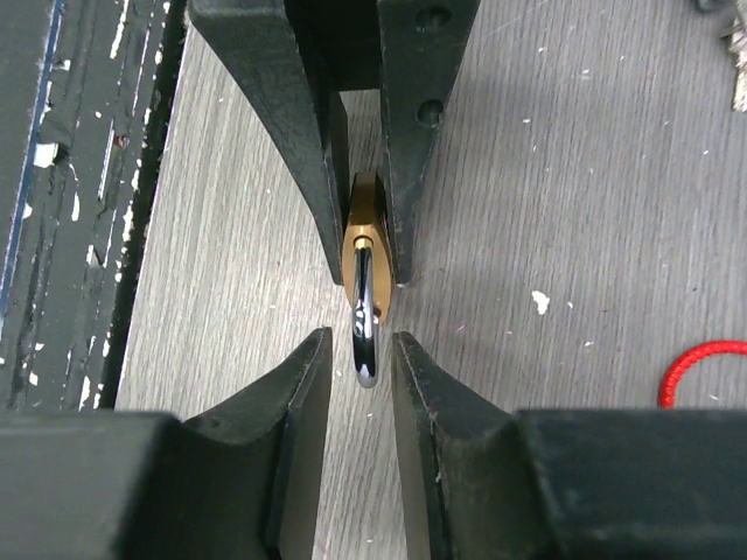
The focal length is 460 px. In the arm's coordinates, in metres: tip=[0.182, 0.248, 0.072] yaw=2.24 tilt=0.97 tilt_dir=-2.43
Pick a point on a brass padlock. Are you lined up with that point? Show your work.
Brass padlock: at (367, 257)
Spot straight below the gripper: (360, 340)
Gap right in the image ≈ 0.003 m
Gap up in the image ≈ 0.027 m
Image right, in the arm's axes = (cos(yaw), sin(yaw)) = (cos(2.24), sin(2.24)) = (-0.620, 0.784)
Image up, in the arm's axes = (-sin(yaw), cos(yaw)) = (-0.784, -0.620)
Move = gap right × image right + gap up × image up = 0.003 × (-0.620, 0.784) + 0.027 × (-0.784, -0.620) = (-0.023, -0.014) m
Goal = tip + move = (0.182, 0.248) + (-0.023, -0.014) = (0.159, 0.234) m
Length of the move = √((-0.023)² + (-0.014)²) = 0.027 m
Lined up (within 0.02 m)? 0.027 ≥ 0.02, so no
